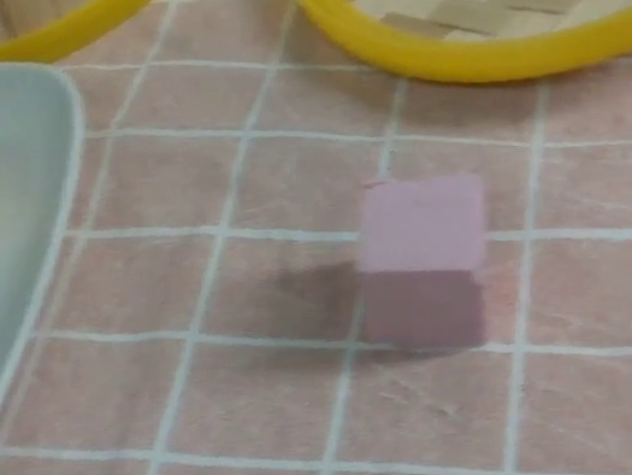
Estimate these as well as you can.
Tell me how far into the scene pixel (574, 221) sits, measured from the camera.
approx. 32.8 cm

Depth of pixel (449, 78) from the viewer?
approx. 36.5 cm

Could you estimate how far pixel (205, 457) is from the camera?
approx. 29.6 cm

Give an estimate of the distance between pixel (574, 221) and pixel (449, 78).
approx. 6.9 cm

Less than 67 cm between the lens and pixel (320, 270)?
yes

